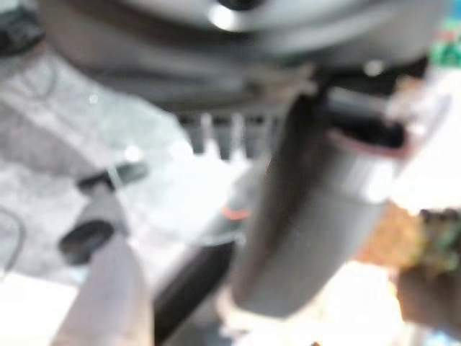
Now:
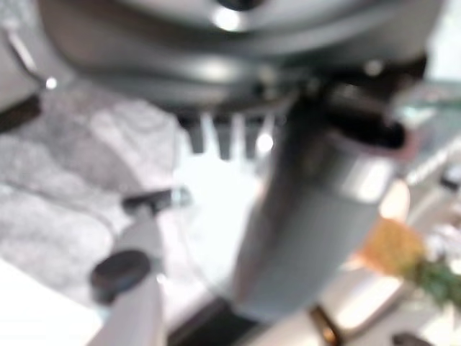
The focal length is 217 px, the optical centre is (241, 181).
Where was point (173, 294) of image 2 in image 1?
[152, 260]
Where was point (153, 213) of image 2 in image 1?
[111, 190]
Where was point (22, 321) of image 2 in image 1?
[10, 314]
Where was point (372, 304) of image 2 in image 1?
hidden
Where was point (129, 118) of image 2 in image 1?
[60, 99]
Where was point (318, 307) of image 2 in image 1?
hidden
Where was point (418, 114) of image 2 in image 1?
hidden
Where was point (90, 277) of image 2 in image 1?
[58, 245]
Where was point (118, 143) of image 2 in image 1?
[55, 126]
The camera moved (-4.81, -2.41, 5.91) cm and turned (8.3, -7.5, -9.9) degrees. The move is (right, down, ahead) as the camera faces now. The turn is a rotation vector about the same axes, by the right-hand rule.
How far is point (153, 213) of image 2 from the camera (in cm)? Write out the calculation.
In image 1: (111, 190)
Lens distortion: small
Without the rotation = (111, 190) rotated by (-8.3, 7.5, 9.9) degrees = (144, 201)
Shift in y = 201 - 213 = -12 px
Pixels from centre = 201 - 181 = 20 px
Depth = (focal length * move down - pixels from centre * move ahead) / shift = (217 * (-2.41) - 20 * 5.91) / (-12) = (-522.97 - 118.2) / (-12) = -641.17 / (-12) = 53.4 cm
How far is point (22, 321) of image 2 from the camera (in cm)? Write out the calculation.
In image 1: (10, 314)
Lens distortion: too large to triangulate
Depth ~ 57.3 cm
